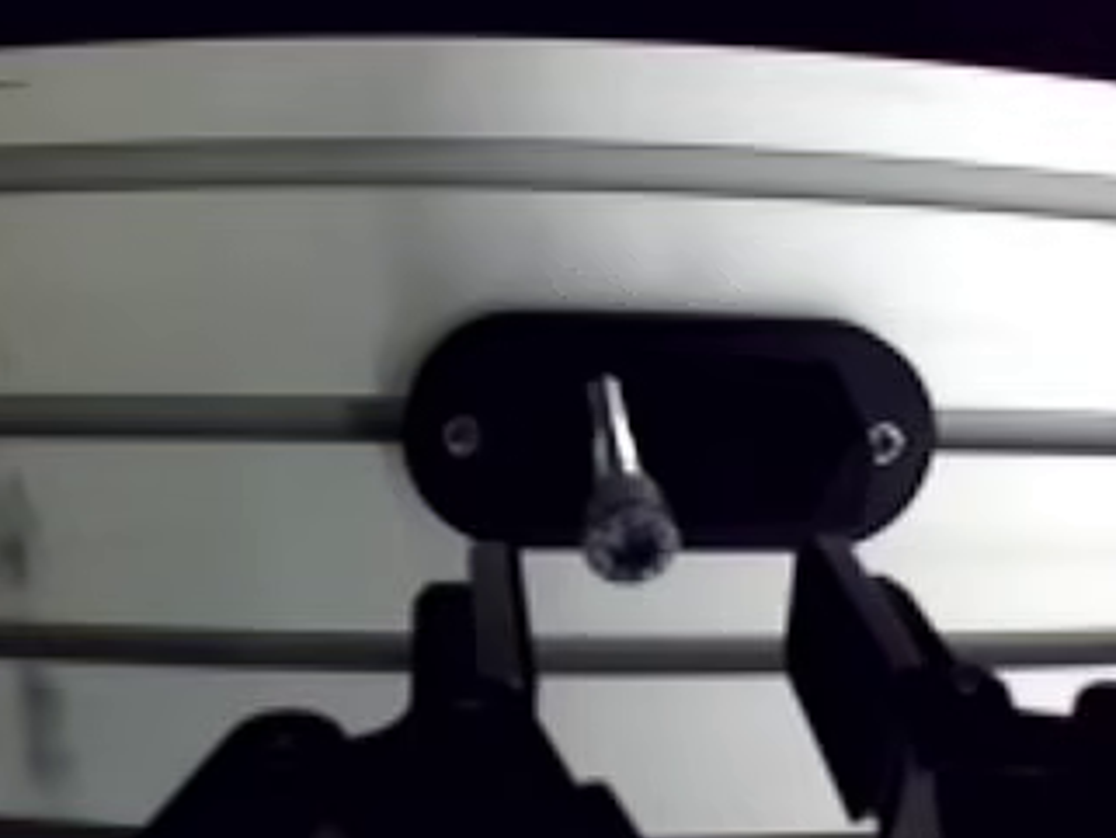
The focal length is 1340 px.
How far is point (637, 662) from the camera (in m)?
0.28
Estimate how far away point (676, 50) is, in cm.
24.0
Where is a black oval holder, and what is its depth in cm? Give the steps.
Location: (811, 446)
Edge pixels: (401, 446), (933, 446)
Span in the image = 933 - 401 = 532 px
True span: about 10.5 cm
Distance from the camera = focal length * true span / span in the image = 1340 * 10.5 / 532 = 26.4 cm
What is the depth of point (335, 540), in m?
0.27
